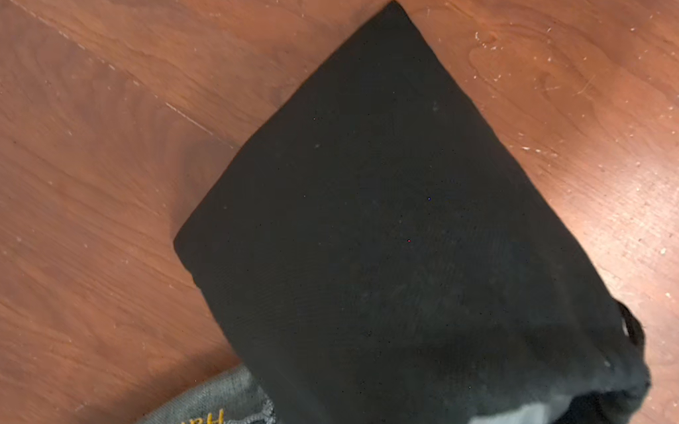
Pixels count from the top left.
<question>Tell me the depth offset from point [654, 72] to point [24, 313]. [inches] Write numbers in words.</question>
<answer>three inches</answer>
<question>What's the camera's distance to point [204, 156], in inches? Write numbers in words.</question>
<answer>twelve inches</answer>
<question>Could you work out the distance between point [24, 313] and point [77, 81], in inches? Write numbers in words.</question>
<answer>six inches</answer>
